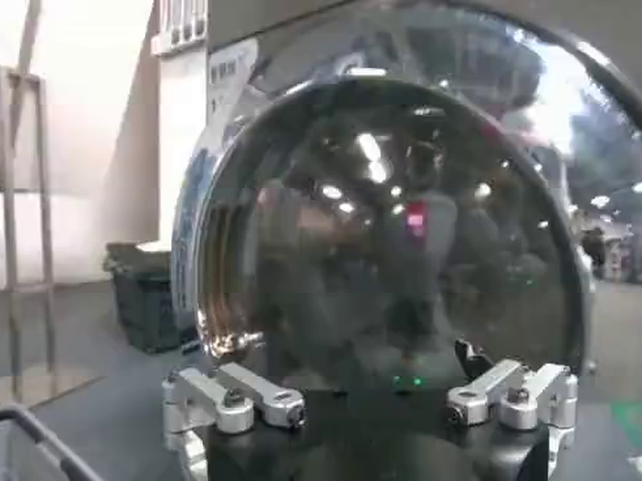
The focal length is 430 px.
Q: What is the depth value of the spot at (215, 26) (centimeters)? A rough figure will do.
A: 60 centimeters
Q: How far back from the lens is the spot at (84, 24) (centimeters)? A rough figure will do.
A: 143 centimeters
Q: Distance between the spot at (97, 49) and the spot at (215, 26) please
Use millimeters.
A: 1138 millimeters
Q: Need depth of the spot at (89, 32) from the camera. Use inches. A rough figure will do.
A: 57 inches
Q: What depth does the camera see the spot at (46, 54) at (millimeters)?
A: 1379 millimeters
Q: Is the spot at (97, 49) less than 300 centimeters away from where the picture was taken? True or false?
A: true
